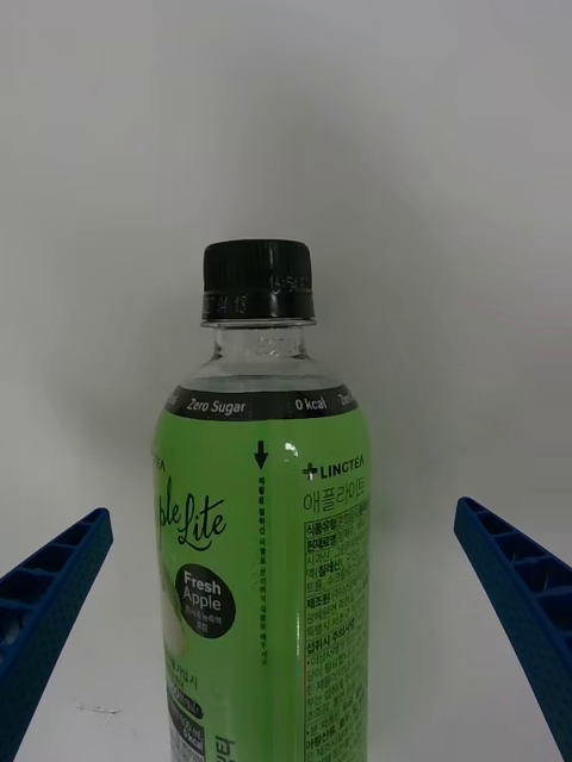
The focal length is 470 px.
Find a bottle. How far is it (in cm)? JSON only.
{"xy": [268, 525], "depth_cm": 11.1}
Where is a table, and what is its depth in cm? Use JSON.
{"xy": [287, 144], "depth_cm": 15.6}
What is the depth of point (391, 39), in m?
0.144
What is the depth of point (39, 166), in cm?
18.0
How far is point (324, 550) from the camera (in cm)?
11.6
